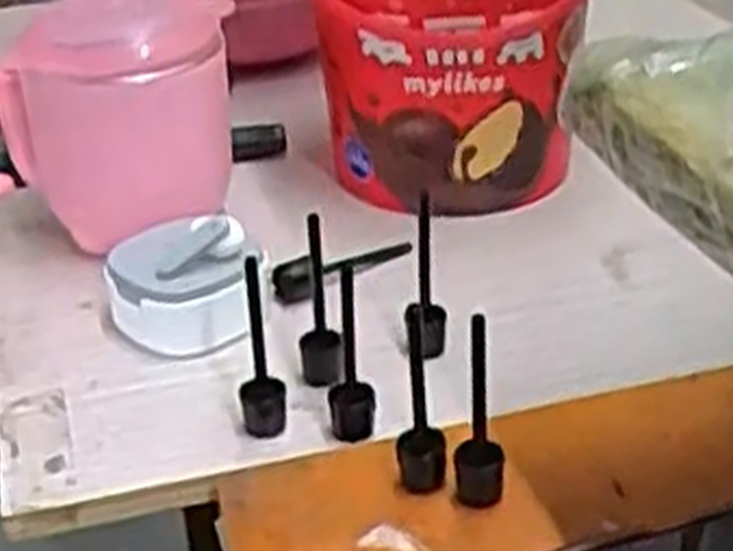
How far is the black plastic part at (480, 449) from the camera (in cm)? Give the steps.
Edges: (480, 312), (479, 509)
Physical size ≈ 5.9 cm
Size in pixels = √((480 - 479)² + (509 - 312)²) = 197 px
Focal length ≈ 1360 px
Depth = focal length · physical size / size in pixels = 1360 · 5.9 / 197 = 40.7 cm
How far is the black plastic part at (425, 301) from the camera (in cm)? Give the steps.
Edges: (425, 191), (425, 358)
Physical size ≈ 5.9 cm
Size in pixels = 358 - 191 = 167 px
Depth = focal length · physical size / size in pixels = 1360 · 5.9 / 167 = 48.0 cm
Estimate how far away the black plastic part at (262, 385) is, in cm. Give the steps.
Edges: (256, 257), (256, 439)
Physical size ≈ 6.0 cm
Size in pixels = 439 - 257 = 182 px
Depth = focal length · physical size / size in pixels = 1360 · 6.0 / 182 = 44.8 cm
